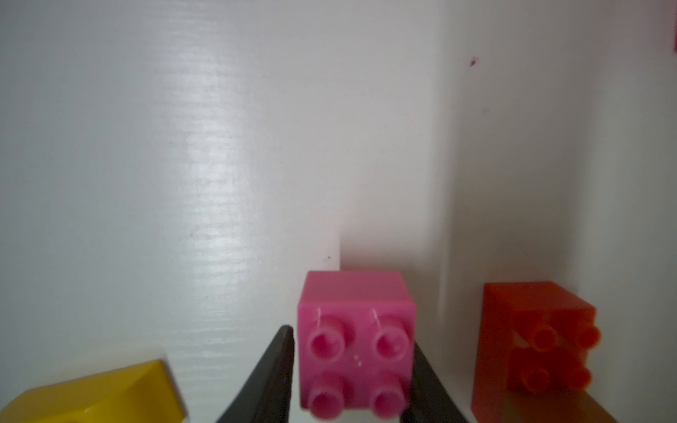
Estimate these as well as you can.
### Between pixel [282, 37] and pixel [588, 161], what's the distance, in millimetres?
I get 125 millimetres.

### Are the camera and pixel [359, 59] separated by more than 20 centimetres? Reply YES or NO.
NO.

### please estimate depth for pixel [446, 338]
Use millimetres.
Somewhere near 107 millimetres.

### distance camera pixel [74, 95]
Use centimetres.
I'd estimate 8.1 centimetres.

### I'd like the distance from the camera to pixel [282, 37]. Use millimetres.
It's 80 millimetres away.

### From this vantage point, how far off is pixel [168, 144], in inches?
It's 3.4 inches away.

